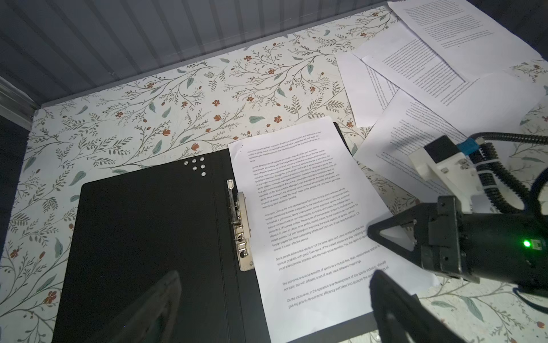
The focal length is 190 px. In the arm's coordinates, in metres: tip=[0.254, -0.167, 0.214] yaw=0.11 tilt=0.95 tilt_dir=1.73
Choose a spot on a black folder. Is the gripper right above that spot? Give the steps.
Black folder: pixel (153, 226)
Where the gripper would land: (281, 280)
Offset right in the image ≈ -0.207 m
Offset up in the image ≈ 0.073 m
Image right, in the arm's axes = (cos(yaw), sin(yaw)) = (cos(0.11), sin(0.11)) = (0.994, 0.110)
Image up, in the arm's axes = (-sin(yaw), cos(yaw)) = (-0.110, 0.994)
Move = offset right × image right + offset up × image up = -0.207 × (0.994, 0.110) + 0.073 × (-0.110, 0.994) = (-0.214, 0.050) m
New position = tip + move = (0.254, -0.167) + (-0.214, 0.050) = (0.040, -0.117) m
Distance to move = √((-0.214)² + 0.050²) = 0.220 m
Lined up (within 0.02 m)? 0.220 ≥ 0.02, so no
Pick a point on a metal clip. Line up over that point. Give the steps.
Metal clip: pixel (238, 219)
Where the gripper would land: (281, 280)
Offset right in the image ≈ -0.065 m
Offset up in the image ≈ 0.080 m
Image right, in the arm's axes = (cos(yaw), sin(yaw)) = (cos(0.11), sin(0.11)) = (0.994, 0.110)
Image up, in the arm's axes = (-sin(yaw), cos(yaw)) = (-0.110, 0.994)
Move = offset right × image right + offset up × image up = -0.065 × (0.994, 0.110) + 0.080 × (-0.110, 0.994) = (-0.073, 0.072) m
New position = tip + move = (0.254, -0.167) + (-0.073, 0.072) = (0.181, -0.095) m
Distance to move = √((-0.073)² + 0.072²) = 0.103 m
Already lined up (within 0.02 m)? 0.103 ≥ 0.02, so no
